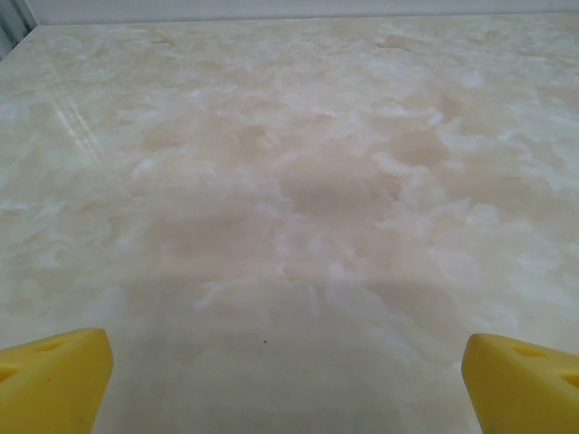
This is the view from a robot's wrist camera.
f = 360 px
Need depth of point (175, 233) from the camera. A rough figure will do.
approx. 20 centimeters
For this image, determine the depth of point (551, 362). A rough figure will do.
approx. 7 centimeters
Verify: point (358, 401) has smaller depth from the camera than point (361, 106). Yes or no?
yes
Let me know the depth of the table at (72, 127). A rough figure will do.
approx. 26 centimeters
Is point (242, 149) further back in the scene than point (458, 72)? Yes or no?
no
